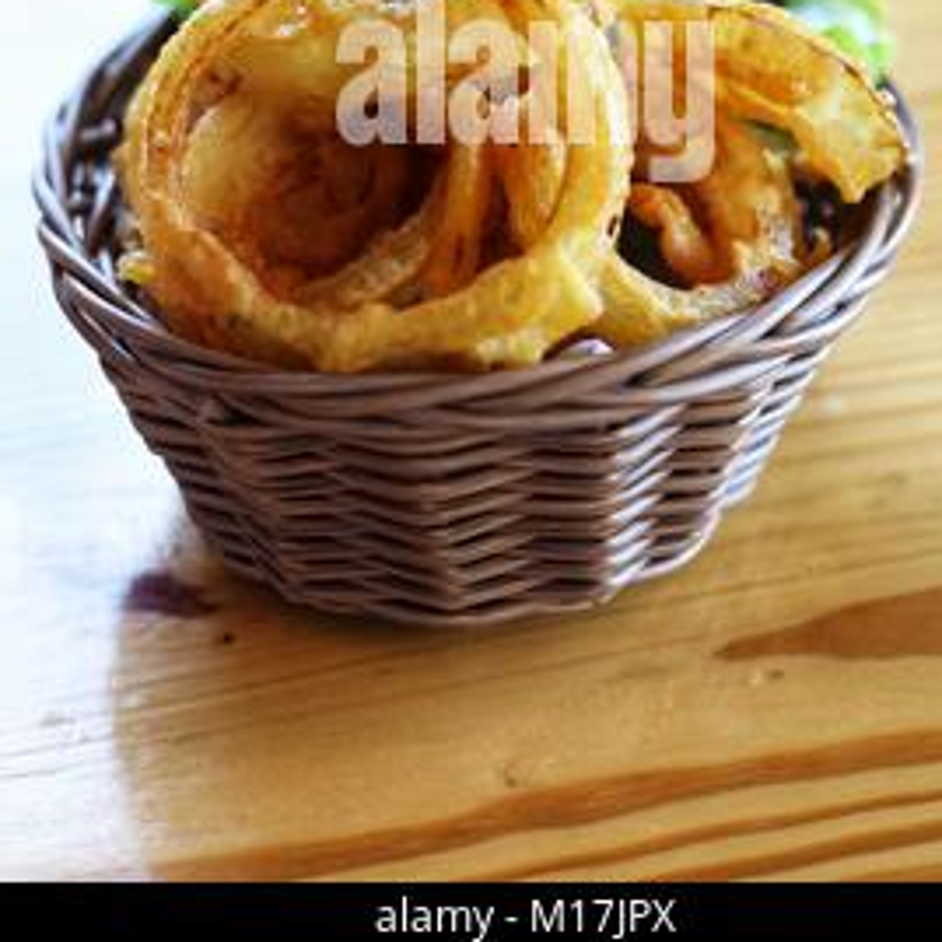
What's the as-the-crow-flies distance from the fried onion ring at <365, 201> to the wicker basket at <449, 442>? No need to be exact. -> 0.07 metres
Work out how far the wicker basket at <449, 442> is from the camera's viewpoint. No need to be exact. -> Around 0.55 metres.
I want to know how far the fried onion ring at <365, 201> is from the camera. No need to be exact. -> I'd say 0.60 metres.
